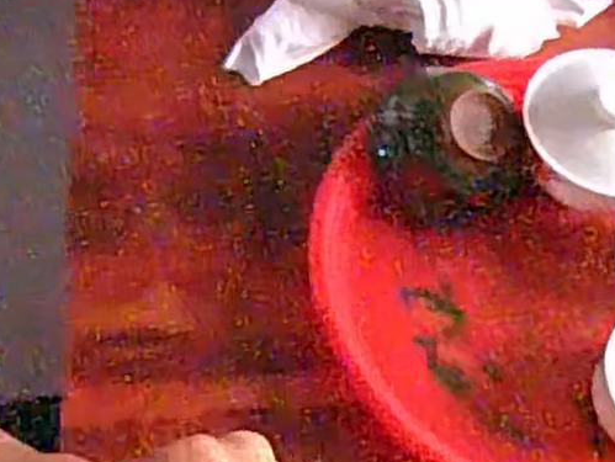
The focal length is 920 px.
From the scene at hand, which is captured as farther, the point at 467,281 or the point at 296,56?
the point at 296,56

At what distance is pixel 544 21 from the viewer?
0.572 m

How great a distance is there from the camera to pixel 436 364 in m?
0.474

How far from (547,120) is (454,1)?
0.339 feet

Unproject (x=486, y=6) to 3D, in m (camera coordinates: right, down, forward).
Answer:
(0.108, -0.136, 0.555)

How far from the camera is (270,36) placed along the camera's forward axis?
56.0 cm

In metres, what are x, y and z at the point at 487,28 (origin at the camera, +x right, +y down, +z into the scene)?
(0.109, -0.122, 0.553)

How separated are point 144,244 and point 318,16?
0.176m

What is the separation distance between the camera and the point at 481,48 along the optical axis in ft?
1.809

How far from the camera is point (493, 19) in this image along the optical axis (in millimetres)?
555

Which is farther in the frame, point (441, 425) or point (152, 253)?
point (152, 253)

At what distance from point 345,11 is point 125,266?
20.3 cm

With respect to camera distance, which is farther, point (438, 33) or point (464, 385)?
point (438, 33)

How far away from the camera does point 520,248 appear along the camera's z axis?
493mm

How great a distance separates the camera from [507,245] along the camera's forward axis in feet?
1.617

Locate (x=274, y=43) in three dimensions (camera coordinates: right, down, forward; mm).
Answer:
(-20, -115, 563)

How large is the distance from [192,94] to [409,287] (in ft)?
0.607

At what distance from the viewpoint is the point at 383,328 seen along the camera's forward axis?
47.5 cm

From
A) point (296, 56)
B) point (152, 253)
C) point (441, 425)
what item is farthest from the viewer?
point (296, 56)

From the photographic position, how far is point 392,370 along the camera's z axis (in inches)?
18.45

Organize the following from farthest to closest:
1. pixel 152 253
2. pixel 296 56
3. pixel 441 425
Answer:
pixel 296 56 > pixel 152 253 > pixel 441 425

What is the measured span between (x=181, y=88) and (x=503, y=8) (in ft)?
0.668

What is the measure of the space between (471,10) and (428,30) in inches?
1.37
